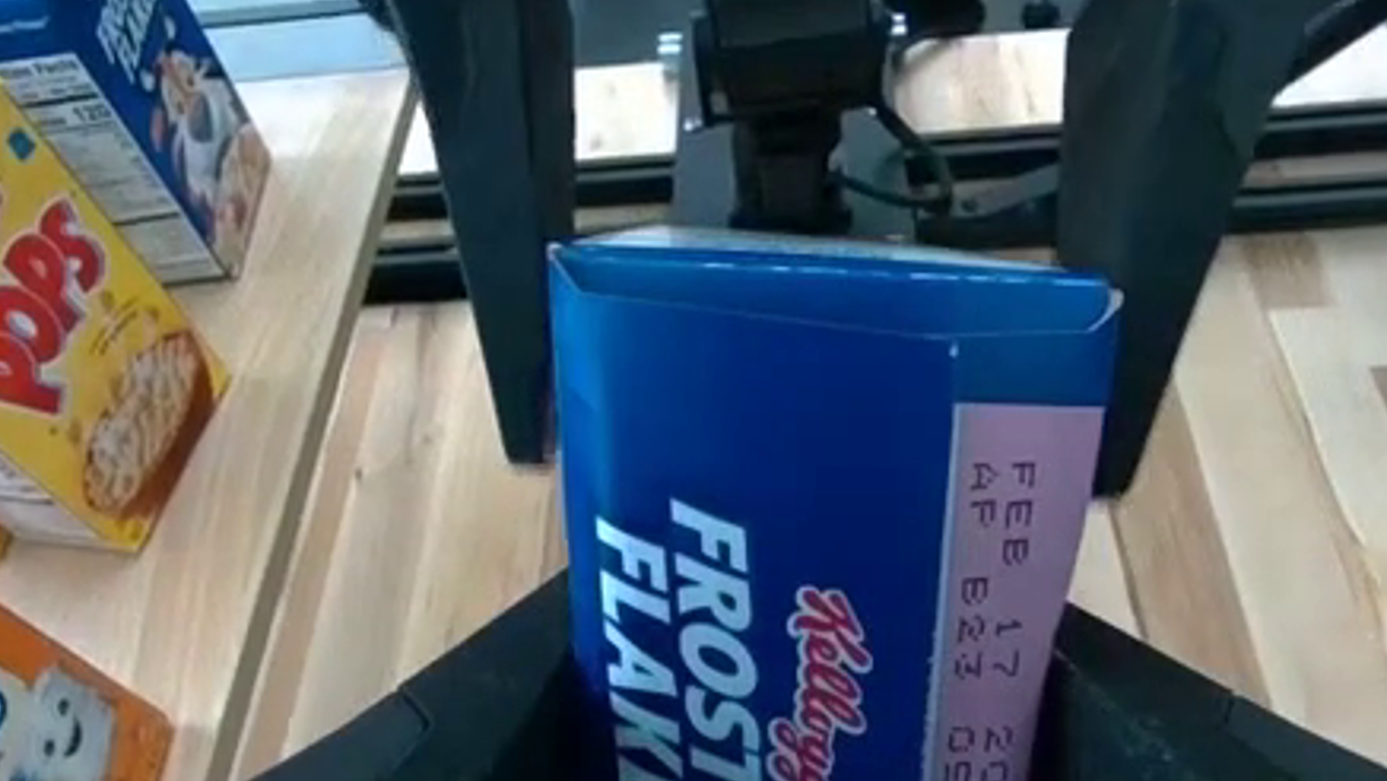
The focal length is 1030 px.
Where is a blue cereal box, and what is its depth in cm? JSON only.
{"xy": [833, 398], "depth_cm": 7.4}
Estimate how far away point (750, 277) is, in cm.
7.5
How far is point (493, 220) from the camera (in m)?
0.110
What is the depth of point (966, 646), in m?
0.077
